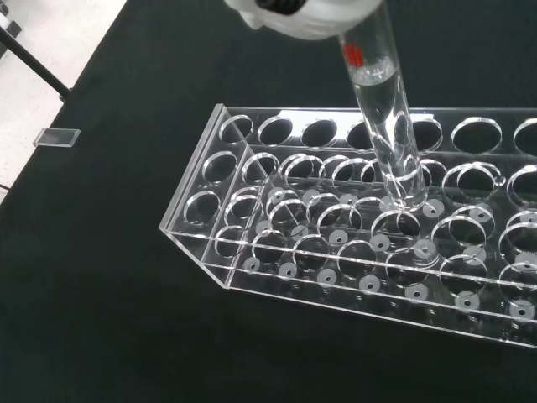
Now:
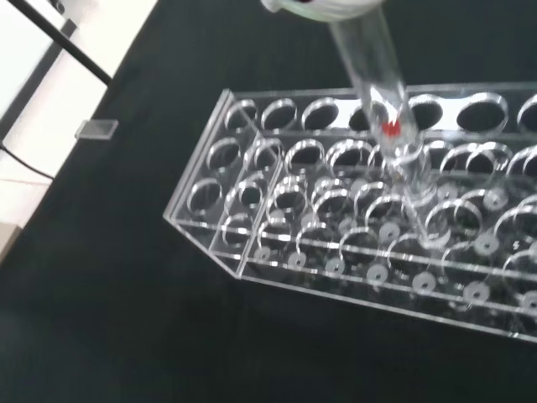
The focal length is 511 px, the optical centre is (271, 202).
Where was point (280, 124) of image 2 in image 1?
[277, 139]
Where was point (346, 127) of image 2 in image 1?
[345, 143]
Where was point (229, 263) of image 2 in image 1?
[218, 273]
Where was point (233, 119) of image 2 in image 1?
[227, 133]
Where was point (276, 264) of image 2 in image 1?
[266, 274]
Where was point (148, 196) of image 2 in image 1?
[125, 206]
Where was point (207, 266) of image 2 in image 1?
[193, 277]
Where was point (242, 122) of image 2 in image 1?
[236, 136]
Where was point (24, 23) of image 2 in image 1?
out of view
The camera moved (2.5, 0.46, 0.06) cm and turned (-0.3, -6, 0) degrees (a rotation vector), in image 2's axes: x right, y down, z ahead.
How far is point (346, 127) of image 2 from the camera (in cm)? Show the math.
Match in image 1: (345, 143)
Lens distortion: small
Without the rotation = (345, 143) rotated by (0.3, 6, 0) degrees = (401, 139)
Shift in x = 401 − 346 = 55 px
Pixels from centre = 401 − 271 = 130 px
Depth = (focal length × move right − pixels from centre × move ahead) ÷ shift = (511 × 2.5 − 130 × 0.06) ÷ 55 = (1277.5 − 7.8) ÷ 55 = 1269.7 ÷ 55 = 23.1 cm
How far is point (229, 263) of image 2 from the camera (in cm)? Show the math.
Match in image 1: (218, 273)
Lens distortion: small
Without the rotation = (218, 273) rotated by (0.3, 6, 0) degrees = (272, 270)
Shift in x = 272 − 229 = 43 px
Pixels from centre = 272 − 271 = 1 px
Depth = (focal length × move right − pixels from centre × move ahead) ÷ shift = (511 × 2.5 − 1 × 0.06) ÷ 43 = (1277.5 − 0.06) ÷ 43 = 1277.44 ÷ 43 = 29.7 cm
